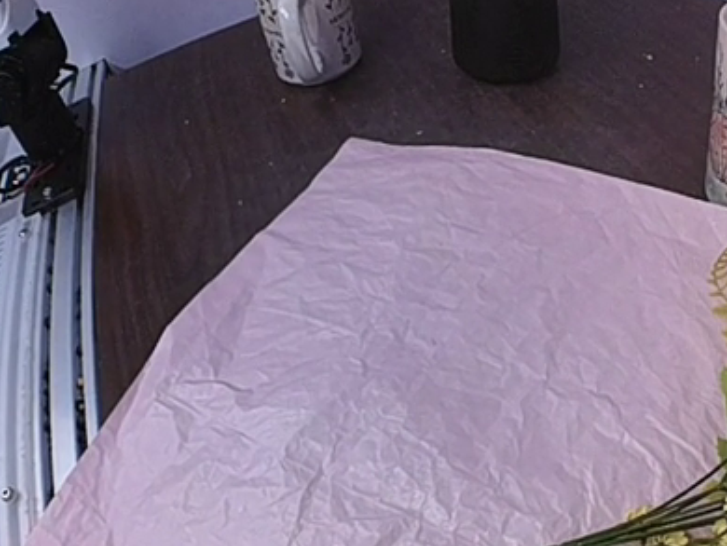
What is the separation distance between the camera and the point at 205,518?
31.6cm

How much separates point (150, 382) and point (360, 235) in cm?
17.0

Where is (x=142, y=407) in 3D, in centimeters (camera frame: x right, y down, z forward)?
(-13.7, 7.9, 36.7)

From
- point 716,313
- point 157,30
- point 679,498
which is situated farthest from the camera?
point 157,30

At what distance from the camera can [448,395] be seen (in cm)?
33.6

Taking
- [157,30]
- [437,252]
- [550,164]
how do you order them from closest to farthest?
[437,252] < [550,164] < [157,30]

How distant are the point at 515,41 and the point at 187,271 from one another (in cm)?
32.4

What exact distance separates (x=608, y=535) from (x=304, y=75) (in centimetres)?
47.8

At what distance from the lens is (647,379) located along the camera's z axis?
31.7 centimetres

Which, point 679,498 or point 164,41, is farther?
point 164,41

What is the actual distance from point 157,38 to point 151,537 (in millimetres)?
676

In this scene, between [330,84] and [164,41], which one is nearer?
[330,84]

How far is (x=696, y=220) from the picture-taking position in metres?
0.377

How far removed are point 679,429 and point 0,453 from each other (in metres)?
0.430

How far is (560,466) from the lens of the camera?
296 millimetres

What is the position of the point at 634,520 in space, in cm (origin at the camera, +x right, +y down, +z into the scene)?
(12.2, 11.4, 25.5)

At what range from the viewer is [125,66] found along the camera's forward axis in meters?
0.799

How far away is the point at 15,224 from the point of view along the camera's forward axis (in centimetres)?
56.1

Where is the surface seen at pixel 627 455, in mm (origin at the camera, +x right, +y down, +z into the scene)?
(132, 92, 291)

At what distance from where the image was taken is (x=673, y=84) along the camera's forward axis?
49.6 centimetres

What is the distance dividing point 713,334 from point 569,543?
0.513 feet

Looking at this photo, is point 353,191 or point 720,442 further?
point 353,191

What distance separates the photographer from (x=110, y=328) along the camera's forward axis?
0.436 meters
